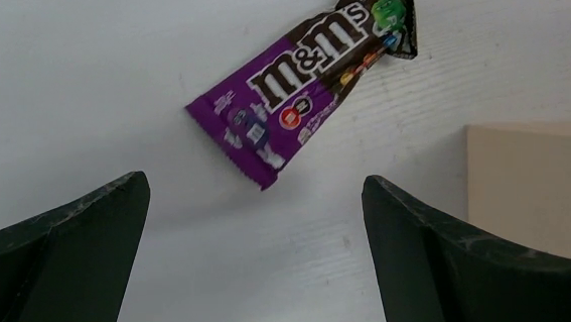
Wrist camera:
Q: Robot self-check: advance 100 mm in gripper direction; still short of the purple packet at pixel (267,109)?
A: no
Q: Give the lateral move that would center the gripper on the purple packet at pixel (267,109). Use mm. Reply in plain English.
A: Centering the tool tip on the purple packet at pixel (267,109) calls for a sideways translation of 5 mm right.
